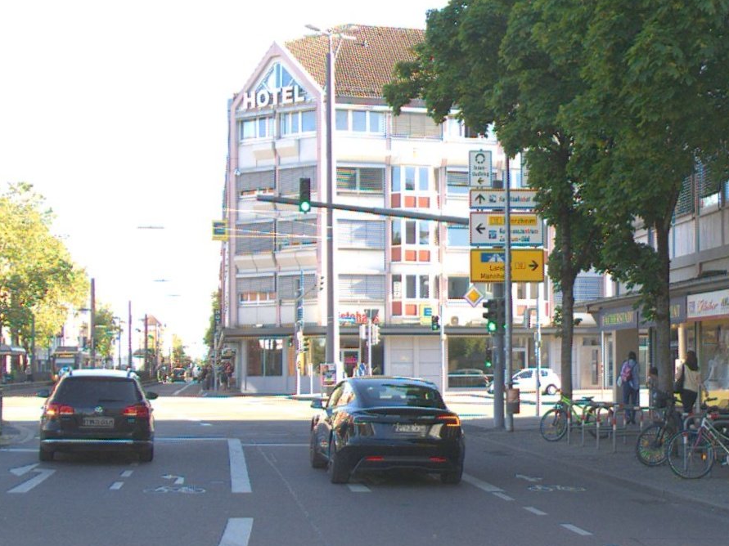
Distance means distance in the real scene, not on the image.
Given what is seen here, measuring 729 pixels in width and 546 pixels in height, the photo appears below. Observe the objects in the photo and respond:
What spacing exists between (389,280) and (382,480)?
58.8m

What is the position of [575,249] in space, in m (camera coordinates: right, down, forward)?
(4.80, -0.52, 29.85)

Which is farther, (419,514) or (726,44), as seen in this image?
(419,514)

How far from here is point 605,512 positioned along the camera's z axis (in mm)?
14662

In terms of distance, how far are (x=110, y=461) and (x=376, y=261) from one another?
55.4 m

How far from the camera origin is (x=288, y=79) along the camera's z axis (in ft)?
259

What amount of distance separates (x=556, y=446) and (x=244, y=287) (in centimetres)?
5587

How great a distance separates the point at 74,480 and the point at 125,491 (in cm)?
209

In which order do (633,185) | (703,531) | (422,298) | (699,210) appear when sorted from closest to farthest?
(703,531) < (633,185) < (699,210) < (422,298)

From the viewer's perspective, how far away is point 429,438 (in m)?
17.3

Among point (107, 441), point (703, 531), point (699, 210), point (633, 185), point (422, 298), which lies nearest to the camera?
point (703, 531)

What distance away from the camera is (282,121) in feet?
261

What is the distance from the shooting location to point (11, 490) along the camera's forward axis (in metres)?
17.4

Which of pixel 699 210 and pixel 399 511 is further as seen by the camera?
pixel 699 210

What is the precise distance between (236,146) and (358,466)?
6520cm

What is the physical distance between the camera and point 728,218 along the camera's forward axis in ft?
100

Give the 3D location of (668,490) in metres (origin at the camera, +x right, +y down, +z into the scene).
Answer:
(3.92, 2.70, 16.75)

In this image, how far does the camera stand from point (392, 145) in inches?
3070

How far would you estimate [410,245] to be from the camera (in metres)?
77.7

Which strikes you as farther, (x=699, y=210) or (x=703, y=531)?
(x=699, y=210)

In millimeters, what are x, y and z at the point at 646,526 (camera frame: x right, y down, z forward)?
(2859, 2464, 13157)

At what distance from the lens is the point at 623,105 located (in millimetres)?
15140

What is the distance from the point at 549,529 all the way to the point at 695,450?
600 cm
